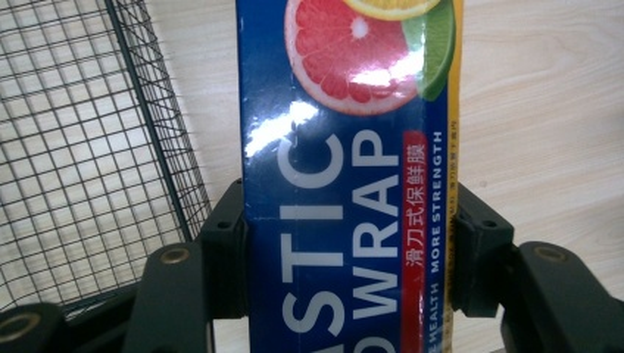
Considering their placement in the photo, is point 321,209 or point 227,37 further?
point 227,37

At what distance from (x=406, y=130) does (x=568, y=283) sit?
4.0cm

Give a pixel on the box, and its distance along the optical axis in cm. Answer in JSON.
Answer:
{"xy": [346, 183], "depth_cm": 6.6}

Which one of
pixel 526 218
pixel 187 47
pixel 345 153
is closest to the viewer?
pixel 345 153

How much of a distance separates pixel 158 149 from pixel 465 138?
224 mm

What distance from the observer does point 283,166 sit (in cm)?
6.7

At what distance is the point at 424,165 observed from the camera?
0.220ft

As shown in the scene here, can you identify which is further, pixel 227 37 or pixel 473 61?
pixel 473 61

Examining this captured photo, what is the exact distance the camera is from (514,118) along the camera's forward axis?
0.261 metres

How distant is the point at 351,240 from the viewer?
0.068 m

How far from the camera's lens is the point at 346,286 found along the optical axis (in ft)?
0.225

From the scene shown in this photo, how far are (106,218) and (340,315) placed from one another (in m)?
0.220

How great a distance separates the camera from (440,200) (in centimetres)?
6.9

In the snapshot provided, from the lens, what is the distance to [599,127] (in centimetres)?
27.3

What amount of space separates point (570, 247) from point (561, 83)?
0.145 meters

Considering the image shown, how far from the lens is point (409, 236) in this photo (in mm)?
68

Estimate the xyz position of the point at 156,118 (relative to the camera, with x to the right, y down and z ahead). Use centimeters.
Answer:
(-11.0, -4.1, 22.5)

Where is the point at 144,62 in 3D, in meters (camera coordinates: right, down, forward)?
(-0.116, -0.079, 0.219)
